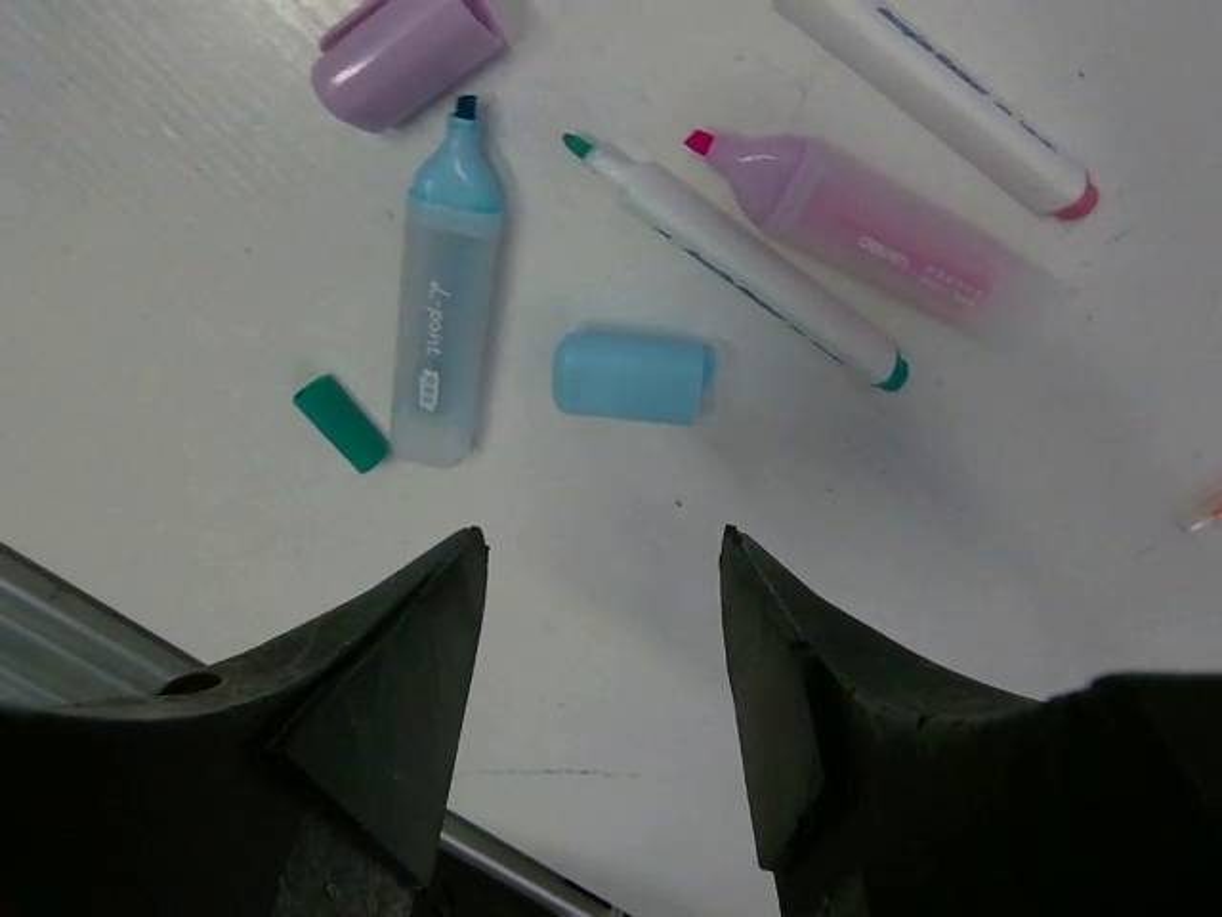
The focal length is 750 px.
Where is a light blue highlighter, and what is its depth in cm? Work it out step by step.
Location: (443, 306)
Edge pixels: (435, 464), (465, 95)
Size in the image = √((465 − 435)² + (464 − 95)²) = 370 px
Actual size ≈ 10.2 cm
Depth = focal length × actual size ÷ size in the image = 750 × 10.2 ÷ 370 = 20.7 cm
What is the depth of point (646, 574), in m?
0.26
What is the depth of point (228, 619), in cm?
28.0
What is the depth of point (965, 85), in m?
0.17
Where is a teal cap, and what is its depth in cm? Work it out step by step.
Location: (340, 423)
Edge pixels: (308, 384), (380, 460)
Size in the image = √((380 − 308)² + (460 − 384)²) = 105 px
Actual size ≈ 3.1 cm
Depth = focal length × actual size ÷ size in the image = 750 × 3.1 ÷ 105 = 22.1 cm
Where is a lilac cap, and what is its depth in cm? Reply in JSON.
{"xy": [405, 58], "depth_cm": 16.1}
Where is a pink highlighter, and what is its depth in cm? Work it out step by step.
Location: (898, 239)
Edge pixels: (845, 270), (891, 179)
Size in the image = √((891 − 845)² + (270 − 179)²) = 102 px
Actual size ≈ 2.4 cm
Depth = focal length × actual size ÷ size in the image = 750 × 2.4 ÷ 102 = 17.6 cm
